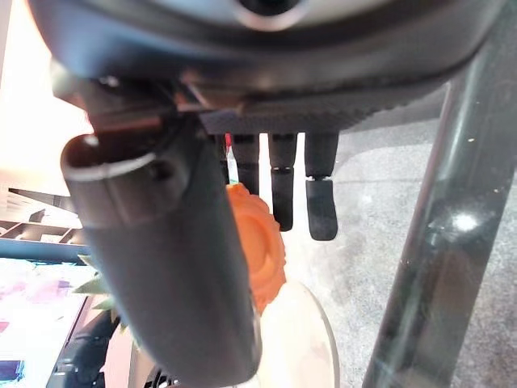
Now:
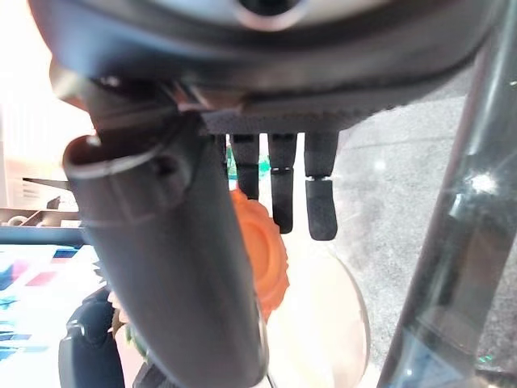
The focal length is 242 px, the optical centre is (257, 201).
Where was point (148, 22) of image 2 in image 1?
on the gripper
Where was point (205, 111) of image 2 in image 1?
on the gripper
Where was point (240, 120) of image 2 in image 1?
on the gripper
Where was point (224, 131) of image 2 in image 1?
on the gripper
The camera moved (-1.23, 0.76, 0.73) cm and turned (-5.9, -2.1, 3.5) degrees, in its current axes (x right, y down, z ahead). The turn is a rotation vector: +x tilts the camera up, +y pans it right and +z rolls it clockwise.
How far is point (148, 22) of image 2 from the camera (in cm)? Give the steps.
Same point in image 1: it moves with the camera, so can't triangulate
Depth by eye ≈ 3.8 cm
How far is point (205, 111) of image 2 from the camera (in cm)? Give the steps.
Same point in image 1: it moves with the camera, so can't triangulate
Depth by eye ≈ 5.0 cm
